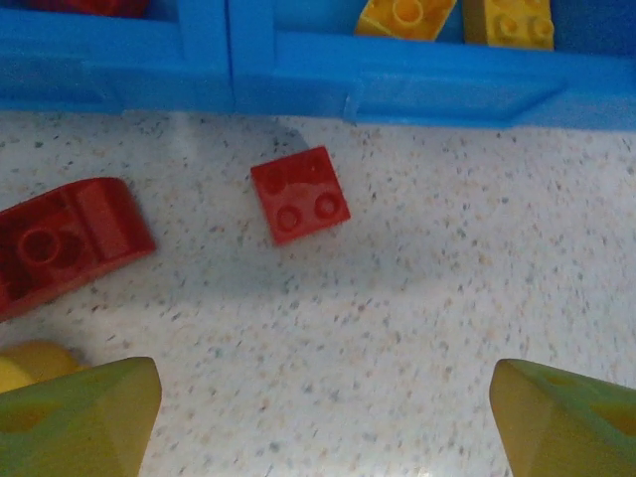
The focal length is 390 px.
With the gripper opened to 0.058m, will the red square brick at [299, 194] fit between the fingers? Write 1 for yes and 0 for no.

1

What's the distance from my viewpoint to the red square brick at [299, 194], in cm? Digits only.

15.1

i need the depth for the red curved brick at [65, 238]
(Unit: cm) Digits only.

13.5

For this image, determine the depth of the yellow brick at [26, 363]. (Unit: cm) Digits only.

12.6

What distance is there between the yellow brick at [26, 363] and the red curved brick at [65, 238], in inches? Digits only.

1.7

